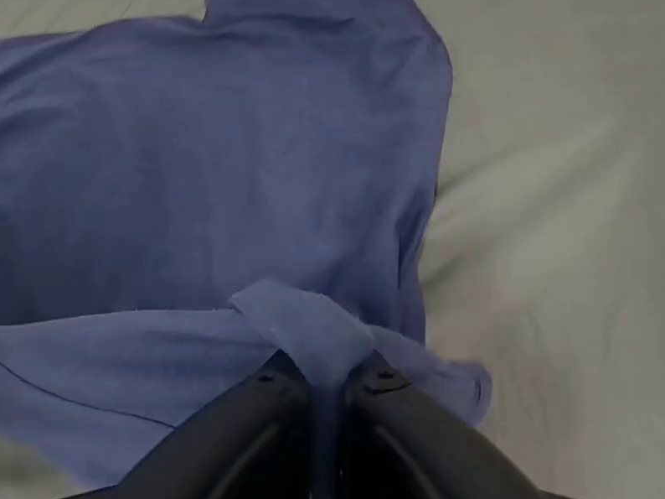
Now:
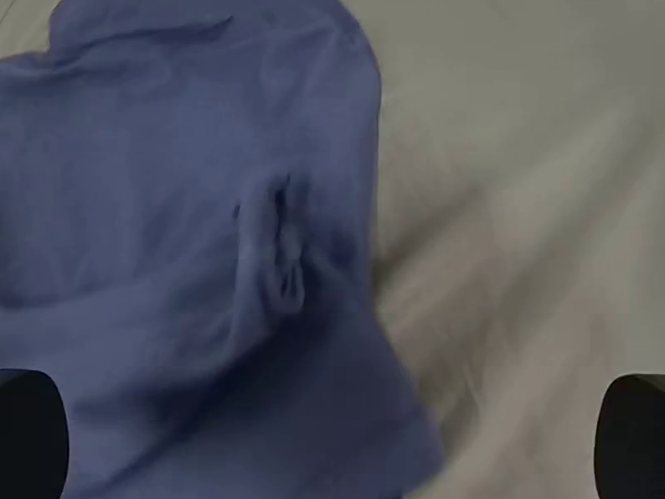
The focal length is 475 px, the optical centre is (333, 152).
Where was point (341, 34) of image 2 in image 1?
[429, 42]
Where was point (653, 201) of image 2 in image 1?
[625, 176]
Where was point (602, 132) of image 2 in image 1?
[596, 130]
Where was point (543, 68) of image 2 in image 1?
[563, 86]
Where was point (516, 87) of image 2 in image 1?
[542, 95]
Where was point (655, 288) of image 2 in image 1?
[618, 226]
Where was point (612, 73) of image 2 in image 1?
[611, 96]
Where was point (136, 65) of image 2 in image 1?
[276, 39]
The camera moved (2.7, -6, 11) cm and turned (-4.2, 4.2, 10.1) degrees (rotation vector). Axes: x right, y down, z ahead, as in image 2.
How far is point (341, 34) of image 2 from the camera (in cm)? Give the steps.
Match in image 1: (429, 42)
Lens distortion: small
With the camera's turn undone = (429, 42) rotated by (4.2, -4.2, -10.1) degrees = (371, -6)
Shift in y = -6 − 34 = -40 px
Pixels from centre = -6 − 152 = -158 px
Depth = (focal length × move down − pixels from centre × move ahead) ÷ shift = (475 × (-6) − (-158) × 11) ÷ (-40) = (-2850 − (-1738)) ÷ (-40) = -1112 ÷ (-40) = 27.8 cm
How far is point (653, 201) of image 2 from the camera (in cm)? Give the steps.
Match in image 1: (625, 176)
Lens distortion: too large to triangulate
Estimated depth ≈ 18.6 cm
